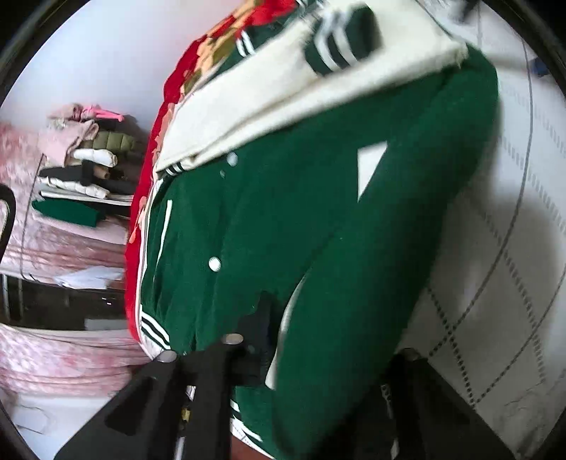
- Which is farther out, the surface at (128, 118) or the surface at (374, 147)?
Options: the surface at (374, 147) | the surface at (128, 118)
- the surface at (128, 118)
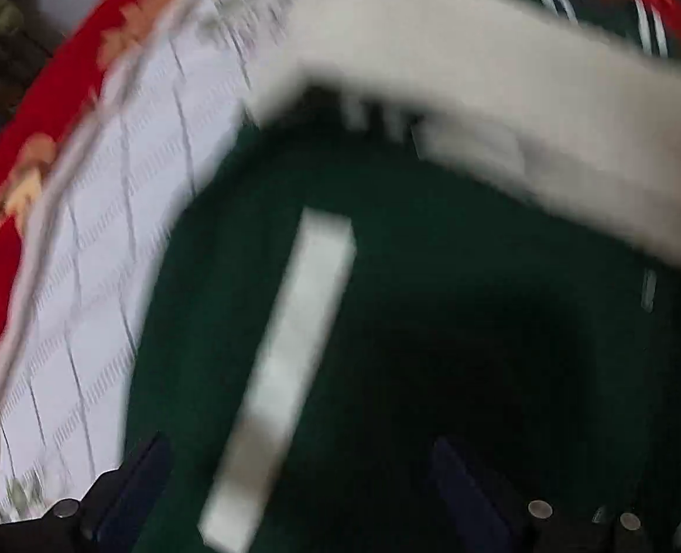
- Which is farther out, the surface at (502, 533) or the surface at (531, 224)?
Options: the surface at (531, 224) | the surface at (502, 533)
- the surface at (531, 224)
